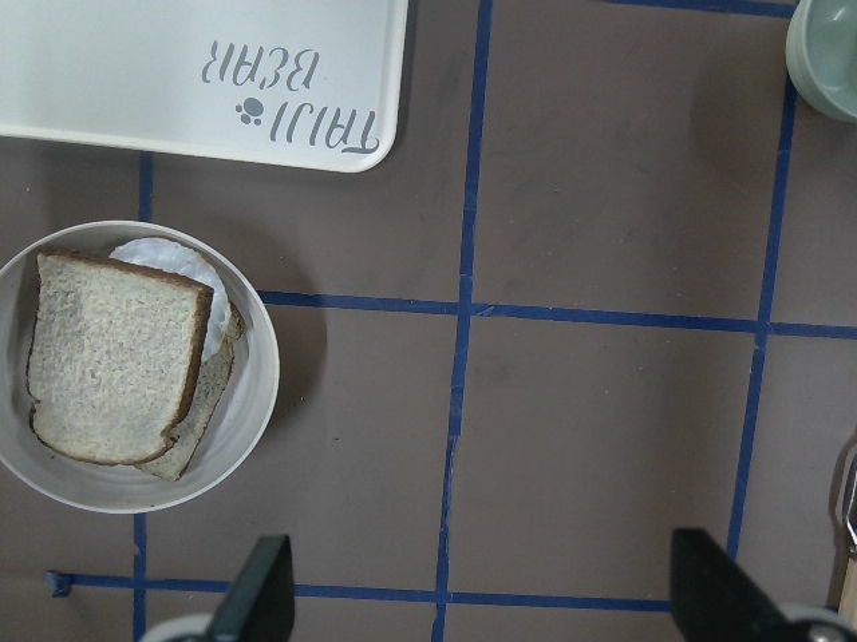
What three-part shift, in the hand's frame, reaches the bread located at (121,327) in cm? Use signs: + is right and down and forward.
-22.5, -2.4, 27.0
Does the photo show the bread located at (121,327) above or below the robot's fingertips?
above
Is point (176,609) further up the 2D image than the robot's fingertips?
no
